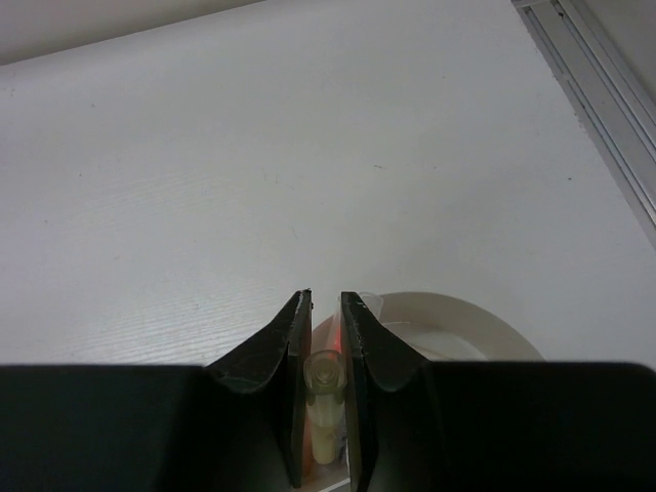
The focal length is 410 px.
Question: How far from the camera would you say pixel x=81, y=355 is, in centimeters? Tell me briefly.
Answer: Roughly 31.0 cm from the viewpoint.

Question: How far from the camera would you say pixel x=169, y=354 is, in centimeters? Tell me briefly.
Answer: Roughly 30.3 cm from the viewpoint.

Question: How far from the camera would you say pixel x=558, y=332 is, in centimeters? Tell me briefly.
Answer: Roughly 27.9 cm from the viewpoint.

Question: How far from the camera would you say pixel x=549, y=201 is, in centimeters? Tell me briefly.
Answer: Roughly 31.6 cm from the viewpoint.

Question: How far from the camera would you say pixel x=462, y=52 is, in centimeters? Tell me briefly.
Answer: Roughly 38.0 cm from the viewpoint.

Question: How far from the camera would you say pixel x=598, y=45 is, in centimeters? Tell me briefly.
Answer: Roughly 38.8 cm from the viewpoint.

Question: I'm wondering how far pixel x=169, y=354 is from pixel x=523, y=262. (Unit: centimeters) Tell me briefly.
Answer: approx 27.4 cm

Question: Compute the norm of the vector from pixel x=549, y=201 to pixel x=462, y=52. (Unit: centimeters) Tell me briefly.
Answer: Just about 16.8 cm.

